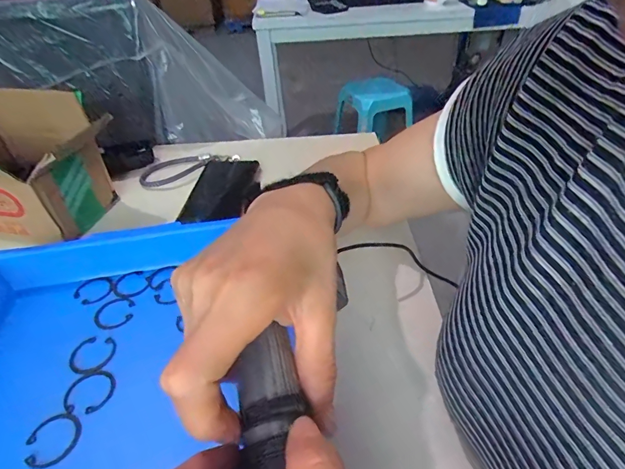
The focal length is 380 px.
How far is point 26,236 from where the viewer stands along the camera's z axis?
44.7 centimetres

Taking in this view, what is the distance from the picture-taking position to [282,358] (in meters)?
0.185

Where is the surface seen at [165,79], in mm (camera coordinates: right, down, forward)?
(-239, -252, 619)

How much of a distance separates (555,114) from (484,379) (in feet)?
0.485

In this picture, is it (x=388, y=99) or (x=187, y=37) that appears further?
(x=388, y=99)

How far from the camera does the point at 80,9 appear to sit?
1.726 feet

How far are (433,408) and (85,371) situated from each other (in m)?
0.278

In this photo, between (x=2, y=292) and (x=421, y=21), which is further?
(x=421, y=21)

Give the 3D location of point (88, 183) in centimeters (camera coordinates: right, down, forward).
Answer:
(-26.9, -6.1, 45.7)

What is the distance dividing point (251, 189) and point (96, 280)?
0.237 meters

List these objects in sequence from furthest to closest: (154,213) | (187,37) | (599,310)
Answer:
(187,37)
(154,213)
(599,310)

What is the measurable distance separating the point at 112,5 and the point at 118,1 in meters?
0.011

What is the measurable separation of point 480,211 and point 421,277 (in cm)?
13.8

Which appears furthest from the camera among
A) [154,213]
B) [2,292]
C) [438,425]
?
[154,213]

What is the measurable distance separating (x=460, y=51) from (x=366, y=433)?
2.306 metres

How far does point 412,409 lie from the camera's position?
28.4 centimetres

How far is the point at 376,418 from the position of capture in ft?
0.929

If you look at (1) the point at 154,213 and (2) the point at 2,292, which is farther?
(1) the point at 154,213

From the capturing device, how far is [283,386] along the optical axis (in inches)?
6.94

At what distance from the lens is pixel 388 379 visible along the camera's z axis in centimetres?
30.3

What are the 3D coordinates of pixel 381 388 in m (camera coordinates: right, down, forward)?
(0.054, 0.120, 0.298)

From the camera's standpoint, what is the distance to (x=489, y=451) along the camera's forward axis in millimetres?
205

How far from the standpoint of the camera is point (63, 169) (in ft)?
1.414
